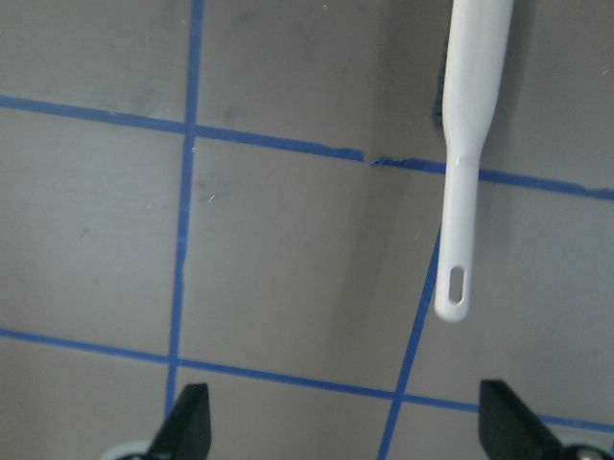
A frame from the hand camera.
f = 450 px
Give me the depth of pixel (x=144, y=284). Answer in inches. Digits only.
17.2

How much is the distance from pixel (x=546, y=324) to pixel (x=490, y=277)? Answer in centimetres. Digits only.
7.6

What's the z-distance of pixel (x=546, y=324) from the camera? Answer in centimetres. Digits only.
42.5

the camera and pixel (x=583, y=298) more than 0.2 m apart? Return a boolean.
True

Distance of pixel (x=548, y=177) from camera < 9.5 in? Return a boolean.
False

